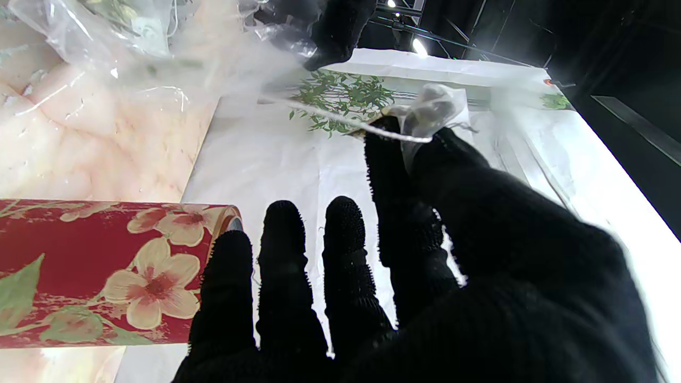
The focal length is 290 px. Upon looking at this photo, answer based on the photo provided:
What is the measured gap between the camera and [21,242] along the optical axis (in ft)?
0.548

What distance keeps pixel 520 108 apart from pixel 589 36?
2.153 meters

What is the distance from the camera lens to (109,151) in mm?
355

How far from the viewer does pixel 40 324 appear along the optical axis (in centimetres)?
16.8

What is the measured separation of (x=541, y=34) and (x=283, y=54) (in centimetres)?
303.7

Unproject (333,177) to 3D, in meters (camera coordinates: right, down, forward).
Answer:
(-0.027, -0.023, 0.628)

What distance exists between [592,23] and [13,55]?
3.192 m

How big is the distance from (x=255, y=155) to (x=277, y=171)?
77mm

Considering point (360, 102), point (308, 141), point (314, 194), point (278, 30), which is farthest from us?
point (360, 102)

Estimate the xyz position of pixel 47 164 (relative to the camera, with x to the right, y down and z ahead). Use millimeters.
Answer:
(-274, -21, 262)

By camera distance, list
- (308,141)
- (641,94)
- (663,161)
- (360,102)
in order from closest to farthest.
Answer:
1. (308,141)
2. (360,102)
3. (663,161)
4. (641,94)

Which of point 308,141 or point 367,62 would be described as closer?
point 308,141

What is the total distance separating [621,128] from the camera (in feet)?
6.599

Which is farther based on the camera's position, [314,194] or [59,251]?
[314,194]

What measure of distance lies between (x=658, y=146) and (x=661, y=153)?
0.260 ft

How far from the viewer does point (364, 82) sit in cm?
88.2

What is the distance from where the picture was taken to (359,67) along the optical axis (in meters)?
0.914

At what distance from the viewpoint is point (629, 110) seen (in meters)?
2.190

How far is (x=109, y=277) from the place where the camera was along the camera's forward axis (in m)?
0.170

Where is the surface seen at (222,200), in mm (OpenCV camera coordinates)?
(-246, 26, 575)

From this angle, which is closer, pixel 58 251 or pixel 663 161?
pixel 58 251

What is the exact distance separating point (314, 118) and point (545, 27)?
2.663m

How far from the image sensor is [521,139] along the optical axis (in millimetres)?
821
